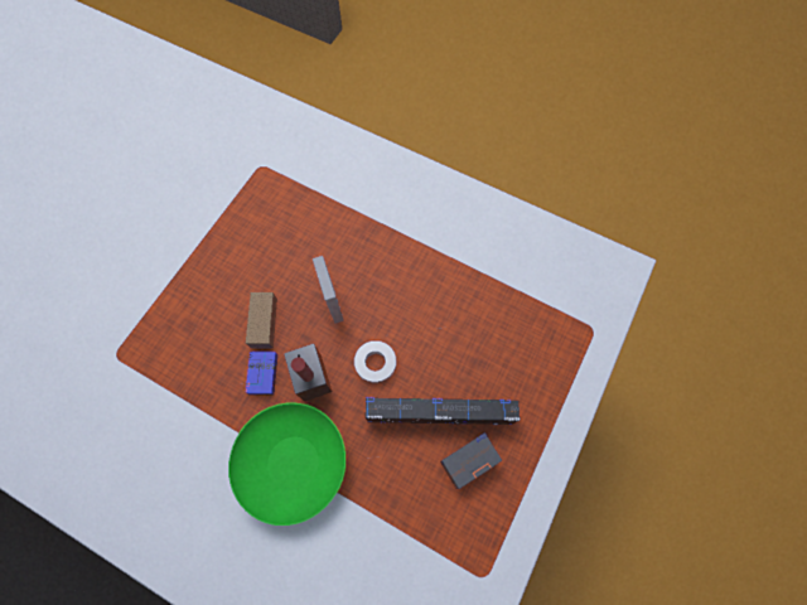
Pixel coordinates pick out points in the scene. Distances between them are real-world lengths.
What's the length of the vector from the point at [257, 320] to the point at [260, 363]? 65 mm
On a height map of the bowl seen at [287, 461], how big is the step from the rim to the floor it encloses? 39 mm
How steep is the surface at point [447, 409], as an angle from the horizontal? 0°
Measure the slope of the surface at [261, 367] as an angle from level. 0°
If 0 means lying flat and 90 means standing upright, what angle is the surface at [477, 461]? 0°
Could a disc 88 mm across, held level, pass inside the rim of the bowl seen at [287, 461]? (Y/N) Y
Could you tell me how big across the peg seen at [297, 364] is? 18 mm
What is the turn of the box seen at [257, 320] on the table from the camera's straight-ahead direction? 1°
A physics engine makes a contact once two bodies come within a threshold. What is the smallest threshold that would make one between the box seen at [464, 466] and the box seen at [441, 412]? 16 mm
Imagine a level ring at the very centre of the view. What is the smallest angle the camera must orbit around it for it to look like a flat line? 70°
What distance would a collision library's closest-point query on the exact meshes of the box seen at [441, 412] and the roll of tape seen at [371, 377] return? 30 mm
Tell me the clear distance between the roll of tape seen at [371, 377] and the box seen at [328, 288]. 56 mm
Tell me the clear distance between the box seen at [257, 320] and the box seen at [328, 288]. 76 mm
